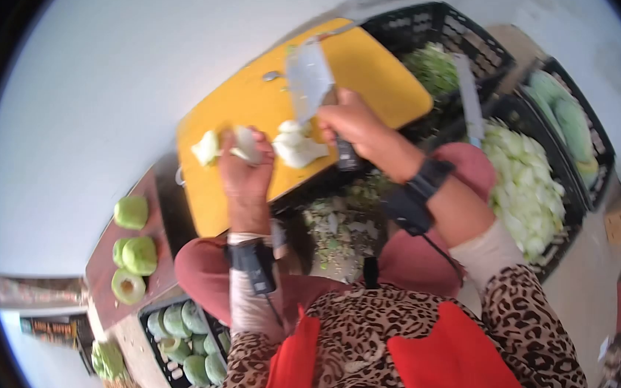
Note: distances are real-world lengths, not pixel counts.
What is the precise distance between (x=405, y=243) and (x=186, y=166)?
553mm

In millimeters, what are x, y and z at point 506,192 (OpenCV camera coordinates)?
(453, -14, 385)

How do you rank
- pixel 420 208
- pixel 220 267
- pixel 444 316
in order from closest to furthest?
pixel 444 316 < pixel 420 208 < pixel 220 267

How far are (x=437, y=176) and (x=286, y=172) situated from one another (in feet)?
0.93

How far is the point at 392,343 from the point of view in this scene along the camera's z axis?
0.559 ft

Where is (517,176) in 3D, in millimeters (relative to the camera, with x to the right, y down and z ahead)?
(494, -56, 378)

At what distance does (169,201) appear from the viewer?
792 mm

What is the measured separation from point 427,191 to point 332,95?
0.620 feet

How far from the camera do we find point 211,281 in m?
0.32

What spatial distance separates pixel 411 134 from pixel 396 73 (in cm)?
22.8

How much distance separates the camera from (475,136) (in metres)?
0.41

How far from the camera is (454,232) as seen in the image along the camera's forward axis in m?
0.24

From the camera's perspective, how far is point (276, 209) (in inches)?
27.63

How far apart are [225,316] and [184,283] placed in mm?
91

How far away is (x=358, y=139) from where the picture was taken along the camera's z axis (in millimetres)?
263

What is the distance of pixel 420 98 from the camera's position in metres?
0.38

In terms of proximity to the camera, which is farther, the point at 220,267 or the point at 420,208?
the point at 220,267

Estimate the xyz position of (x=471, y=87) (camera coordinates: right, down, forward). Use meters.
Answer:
(0.385, -0.274, 0.410)

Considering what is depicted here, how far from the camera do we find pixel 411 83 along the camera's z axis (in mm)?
389

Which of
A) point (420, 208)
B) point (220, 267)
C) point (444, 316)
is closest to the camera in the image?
point (444, 316)

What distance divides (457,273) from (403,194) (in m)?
0.19

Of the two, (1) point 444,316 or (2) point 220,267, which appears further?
(2) point 220,267
